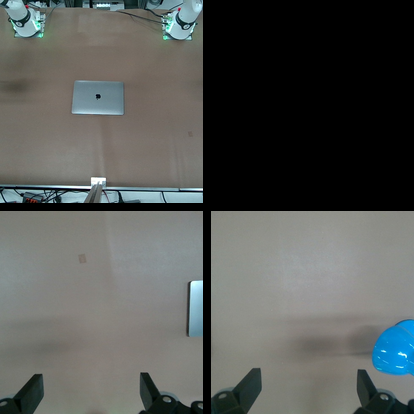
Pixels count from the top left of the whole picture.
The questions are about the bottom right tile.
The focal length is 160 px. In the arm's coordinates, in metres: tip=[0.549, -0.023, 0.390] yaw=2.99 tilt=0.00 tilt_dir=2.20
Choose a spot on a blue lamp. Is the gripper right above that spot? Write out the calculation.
Blue lamp: pixel (409, 354)
Going straight down, the gripper lands at: (317, 317)
Error right in the picture ≈ 0.189 m
Error up in the picture ≈ -0.046 m
Picture right, in the arm's axes = (cos(yaw), sin(yaw)) = (cos(2.99), sin(2.99)) = (-0.989, 0.151)
Picture up, in the arm's axes = (-sin(yaw), cos(yaw)) = (-0.151, -0.989)
Move = error right × picture right + error up × picture up = 0.189 × (-0.989, 0.151) + (-0.046) × (-0.151, -0.989) = (-0.180, 0.074) m
New position = tip + move = (0.549, -0.023) + (-0.180, 0.074) = (0.369, 0.051) m
Distance to move = √((-0.180)² + 0.074²) = 0.195 m
Lined up (within 0.02 m)? 0.195 ≥ 0.02, so no
